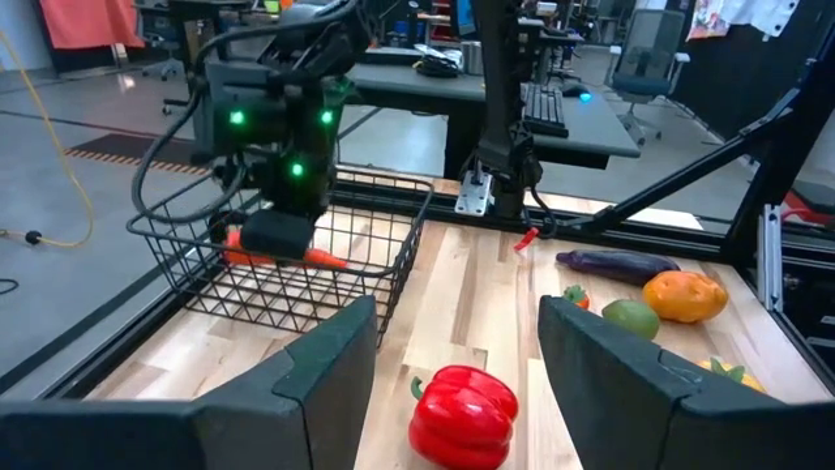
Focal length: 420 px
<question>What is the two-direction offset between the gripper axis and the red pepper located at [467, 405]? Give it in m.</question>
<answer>Move the gripper 0.025 meters to the right and 0.176 meters down.</answer>
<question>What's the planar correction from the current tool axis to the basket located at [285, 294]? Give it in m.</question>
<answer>In the end effector's frame, pointing the fingers straight at the basket located at [285, 294] calls for a shift of 0.170 meters to the left and 0.173 meters down.</answer>
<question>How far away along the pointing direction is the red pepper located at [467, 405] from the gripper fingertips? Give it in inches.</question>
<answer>6.5 inches ahead.</answer>
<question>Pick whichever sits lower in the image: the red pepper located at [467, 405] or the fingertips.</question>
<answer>The red pepper located at [467, 405] is lower in the image.</answer>
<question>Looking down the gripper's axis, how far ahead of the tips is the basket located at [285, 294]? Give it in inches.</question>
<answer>About 13.6 inches along the axis.</answer>
